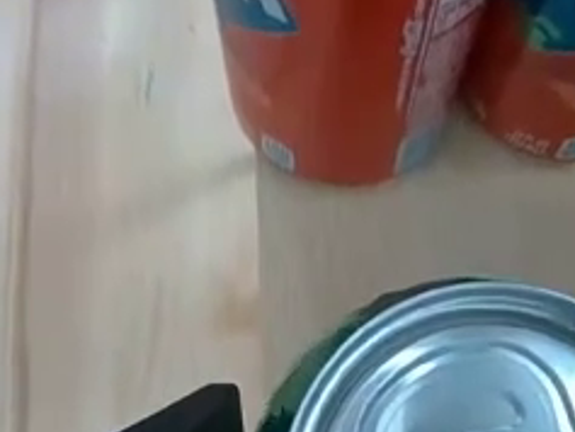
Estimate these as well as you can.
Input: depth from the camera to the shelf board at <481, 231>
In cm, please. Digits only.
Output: 22.9
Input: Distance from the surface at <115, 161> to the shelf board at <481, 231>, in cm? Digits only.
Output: 22.4
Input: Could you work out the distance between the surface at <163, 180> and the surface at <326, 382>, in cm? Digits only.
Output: 31.5
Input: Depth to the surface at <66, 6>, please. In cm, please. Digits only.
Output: 43.8
